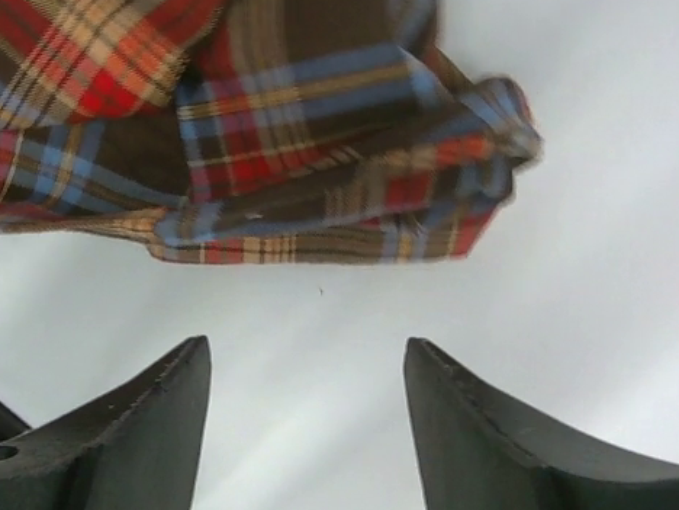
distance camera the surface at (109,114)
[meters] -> About 0.216 meters from the camera.
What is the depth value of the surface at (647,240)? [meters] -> Depth: 0.308 meters.
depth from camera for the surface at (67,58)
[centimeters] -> Somewhere near 20.7 centimeters.
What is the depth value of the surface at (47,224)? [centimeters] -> Depth: 20.4 centimeters.
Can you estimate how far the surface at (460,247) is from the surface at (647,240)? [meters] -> Estimated: 0.105 meters.
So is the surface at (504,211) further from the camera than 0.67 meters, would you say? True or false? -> False
